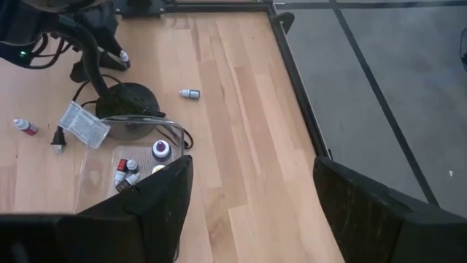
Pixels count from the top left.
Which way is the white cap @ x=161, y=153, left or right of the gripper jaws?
Left.
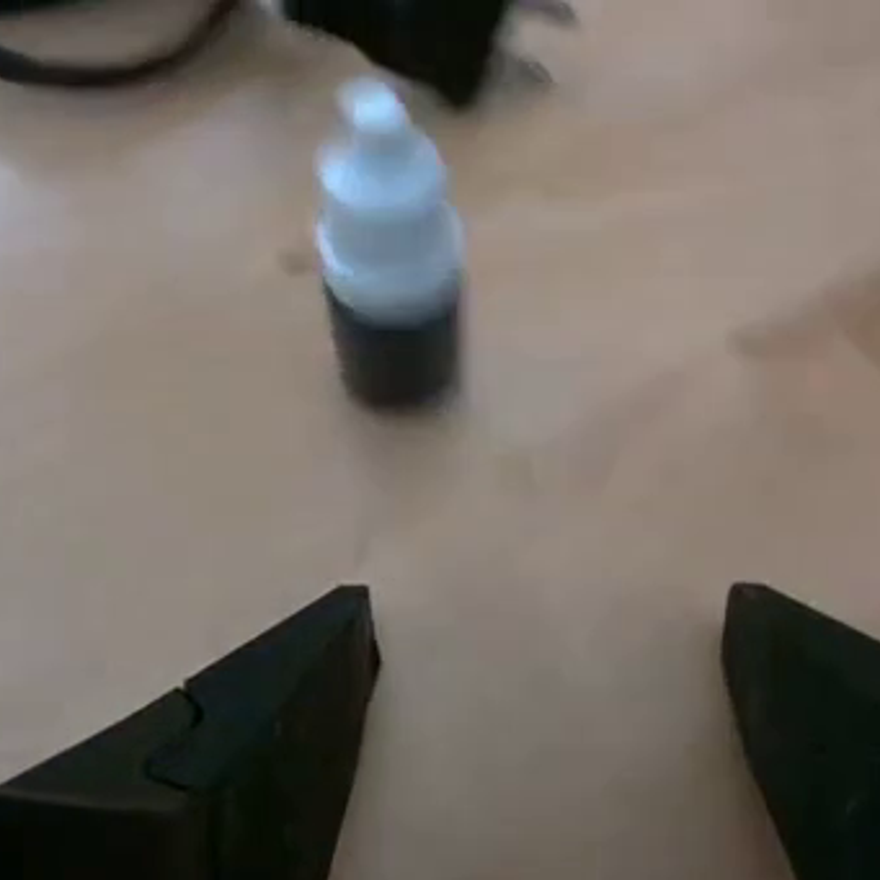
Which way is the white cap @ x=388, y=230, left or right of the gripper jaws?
Left.
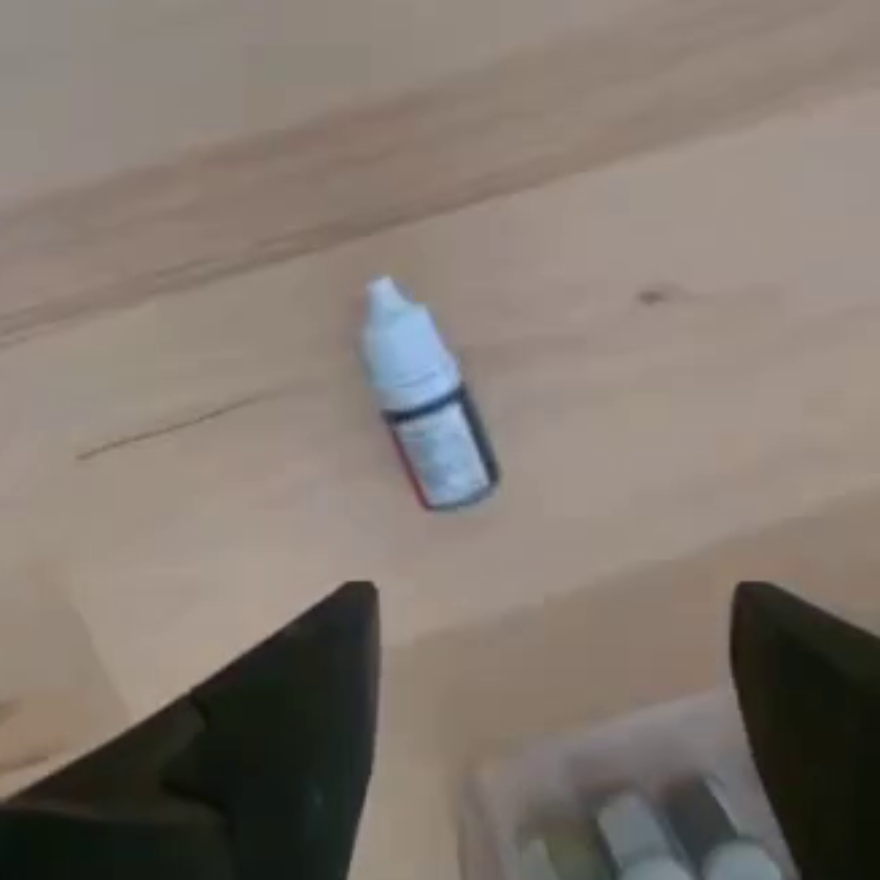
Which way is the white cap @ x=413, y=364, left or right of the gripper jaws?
Left.
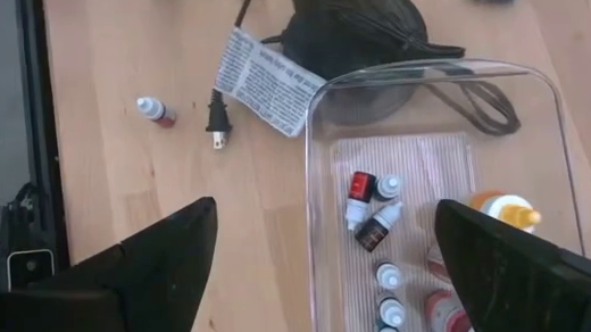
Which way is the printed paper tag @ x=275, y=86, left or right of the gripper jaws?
Left.
